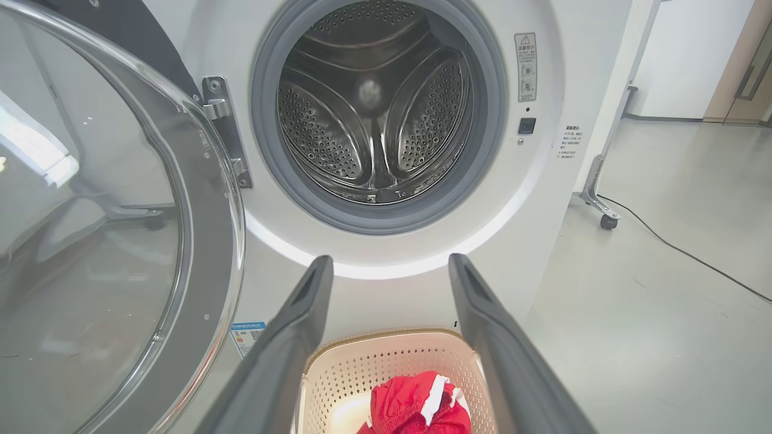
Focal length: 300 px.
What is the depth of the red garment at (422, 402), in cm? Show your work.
Physical span ~ 13.9 cm
Endpoints: (370, 402), (465, 402)
Span in the image = 465 - 370 = 95 px
Depth = focal length * physical span / span in the image = 300 * 13.9 / 95 = 43.9 cm
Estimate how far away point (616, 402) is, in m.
0.514
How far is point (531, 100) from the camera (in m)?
0.374
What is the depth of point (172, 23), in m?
0.275
